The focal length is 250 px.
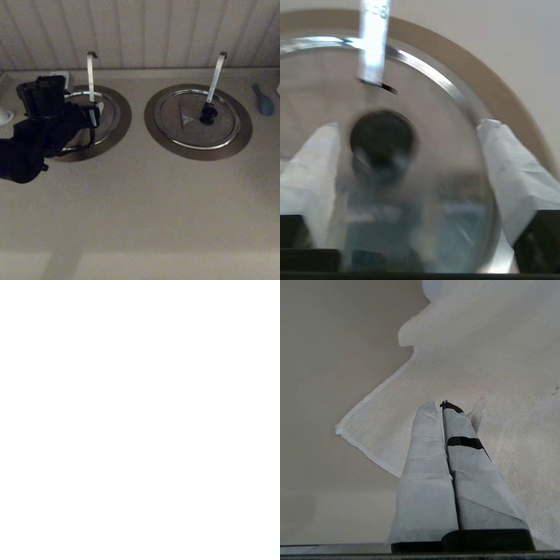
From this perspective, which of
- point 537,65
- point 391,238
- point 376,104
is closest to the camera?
point 391,238

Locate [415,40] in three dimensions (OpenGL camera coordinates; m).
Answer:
(-0.004, 0.091, -0.234)

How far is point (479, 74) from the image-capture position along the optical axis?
0.232 meters

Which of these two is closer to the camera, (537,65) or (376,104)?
(376,104)

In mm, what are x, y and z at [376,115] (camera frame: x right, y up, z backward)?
(-29, 16, -166)

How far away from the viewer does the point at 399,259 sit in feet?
0.502

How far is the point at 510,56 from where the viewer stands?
0.831ft

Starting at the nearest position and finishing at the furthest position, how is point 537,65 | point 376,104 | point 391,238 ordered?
point 391,238, point 376,104, point 537,65

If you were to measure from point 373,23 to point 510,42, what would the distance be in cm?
14.7

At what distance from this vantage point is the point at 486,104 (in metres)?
0.218

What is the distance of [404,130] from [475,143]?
66 mm

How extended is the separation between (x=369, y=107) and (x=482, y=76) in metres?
0.104

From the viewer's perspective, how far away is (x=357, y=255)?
14.8cm

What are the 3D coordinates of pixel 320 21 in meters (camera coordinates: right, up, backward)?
(-0.090, 0.107, -0.218)

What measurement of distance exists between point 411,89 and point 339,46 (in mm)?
74

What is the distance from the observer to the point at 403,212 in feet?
0.548

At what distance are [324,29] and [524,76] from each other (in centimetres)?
18.5

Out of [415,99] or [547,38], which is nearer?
[415,99]

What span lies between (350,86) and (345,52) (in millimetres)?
35

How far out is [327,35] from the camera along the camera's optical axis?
0.210m

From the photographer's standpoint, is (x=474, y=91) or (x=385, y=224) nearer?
(x=385, y=224)

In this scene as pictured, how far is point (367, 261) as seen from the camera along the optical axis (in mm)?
148

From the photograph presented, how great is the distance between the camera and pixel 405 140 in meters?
0.162
